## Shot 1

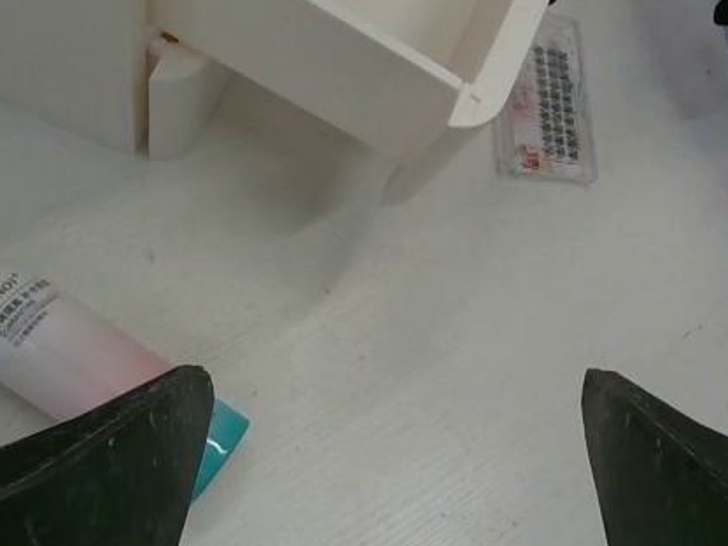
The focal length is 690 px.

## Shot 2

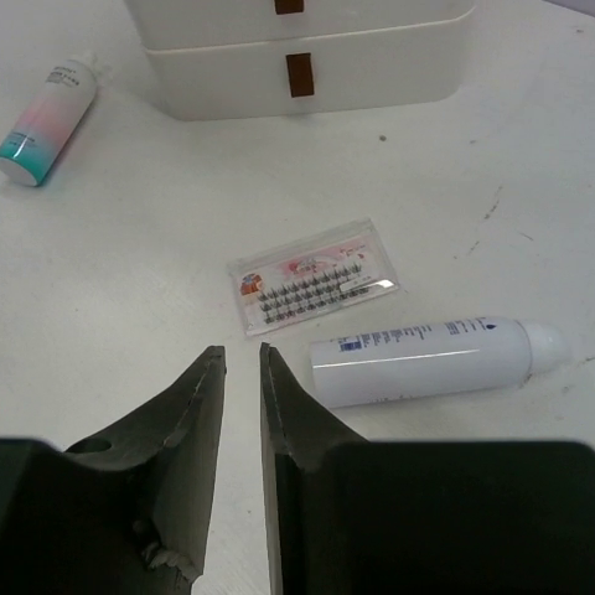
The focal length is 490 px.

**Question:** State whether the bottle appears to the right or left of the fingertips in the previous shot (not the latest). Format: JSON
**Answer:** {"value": "left"}

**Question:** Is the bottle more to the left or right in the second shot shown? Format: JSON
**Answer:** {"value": "right"}

